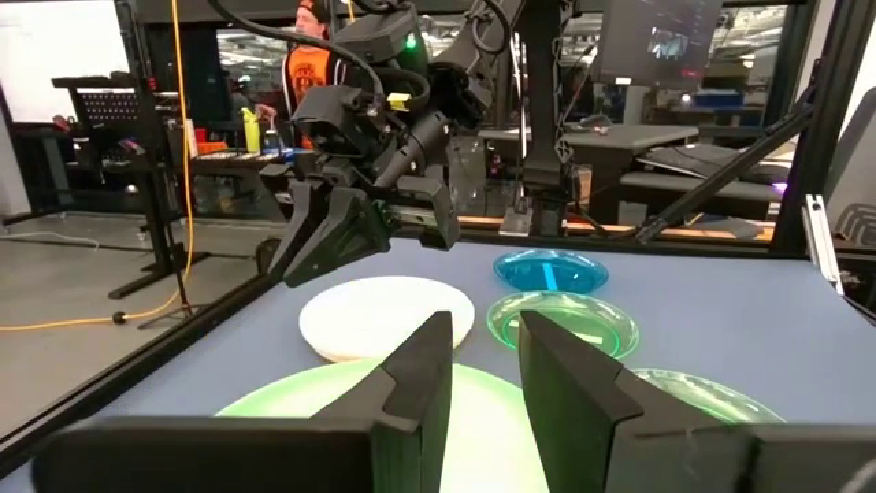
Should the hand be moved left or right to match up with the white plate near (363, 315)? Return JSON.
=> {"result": "left"}
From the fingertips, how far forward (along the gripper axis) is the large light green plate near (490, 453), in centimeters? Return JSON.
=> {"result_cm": 15.1}
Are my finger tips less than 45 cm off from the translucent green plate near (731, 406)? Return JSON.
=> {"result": true}
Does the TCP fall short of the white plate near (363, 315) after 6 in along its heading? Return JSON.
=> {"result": true}
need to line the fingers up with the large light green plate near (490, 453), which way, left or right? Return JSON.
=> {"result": "right"}
